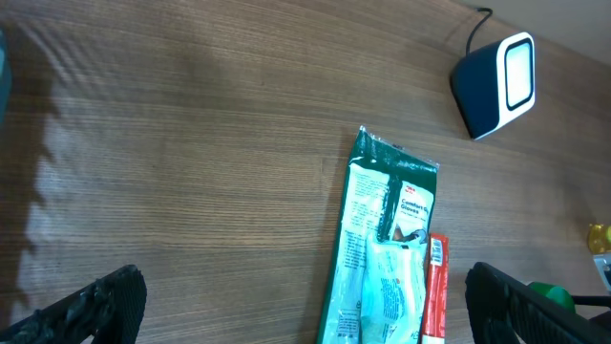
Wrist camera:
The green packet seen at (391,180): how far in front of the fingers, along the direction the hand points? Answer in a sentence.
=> The along-axis distance from the fingertips to the green packet seen at (391,180) works out to 25.8 cm.
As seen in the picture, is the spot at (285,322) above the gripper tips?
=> No.
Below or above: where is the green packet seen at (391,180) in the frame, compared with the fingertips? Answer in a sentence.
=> In the frame, the green packet seen at (391,180) is above the fingertips.
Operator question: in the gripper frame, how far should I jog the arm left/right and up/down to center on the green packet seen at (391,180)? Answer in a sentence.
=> It's 10.1 cm to the right and 9.8 cm down in the gripper's frame.
